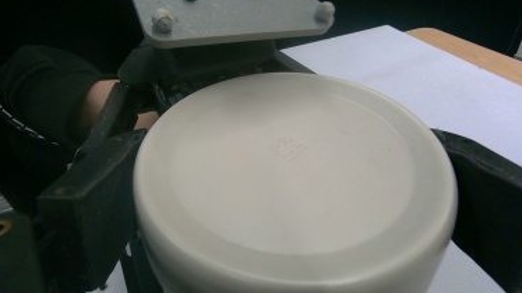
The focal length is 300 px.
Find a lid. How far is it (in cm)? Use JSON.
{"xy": [295, 189], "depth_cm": 6.7}
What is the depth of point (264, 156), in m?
0.075
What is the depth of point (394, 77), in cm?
42.5
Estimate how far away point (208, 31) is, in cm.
9.1
